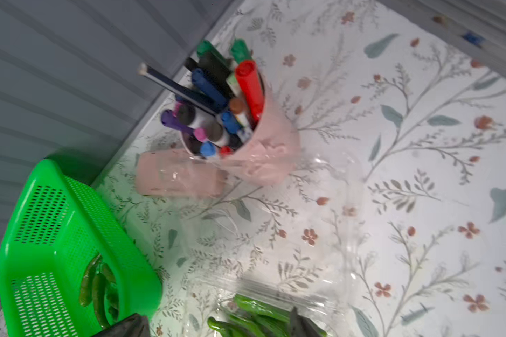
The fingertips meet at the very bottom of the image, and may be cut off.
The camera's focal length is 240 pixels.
Sideways adjustment for the pink block at [182, 175]? Tell me briefly.
=> That's 2.5 in to the left.
How far in the gripper's pointing direction does the pink block at [182, 175] lie beyond the fingertips? Tell me briefly.
=> It's 10.1 in.
